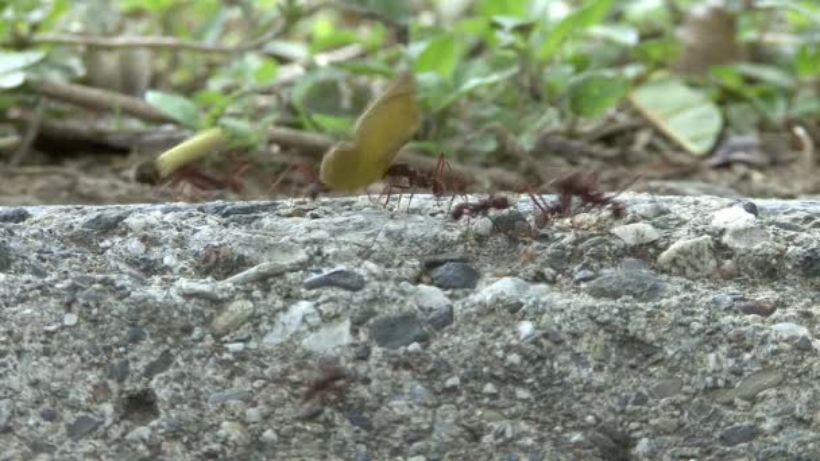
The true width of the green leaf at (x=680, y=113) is 0.4 in.
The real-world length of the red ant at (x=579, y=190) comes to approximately 0.5 in.
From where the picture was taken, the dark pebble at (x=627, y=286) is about 7.6 in away.
